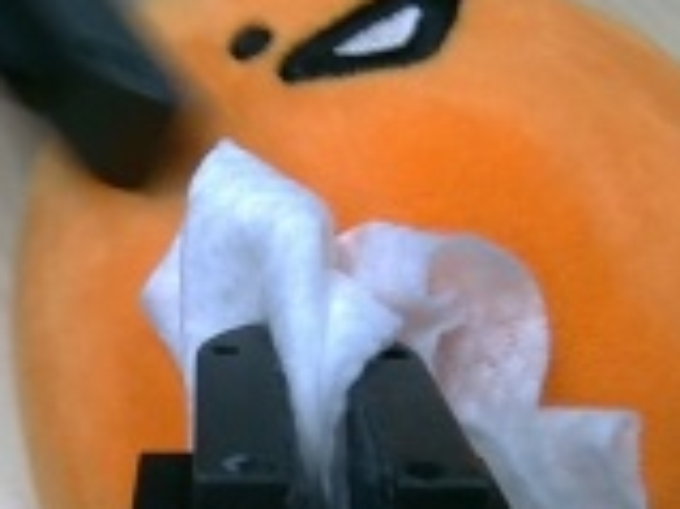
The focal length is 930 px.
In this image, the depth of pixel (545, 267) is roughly 95 mm.
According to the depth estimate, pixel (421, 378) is 89 mm from the camera.
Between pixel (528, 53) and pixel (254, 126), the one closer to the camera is pixel (528, 53).
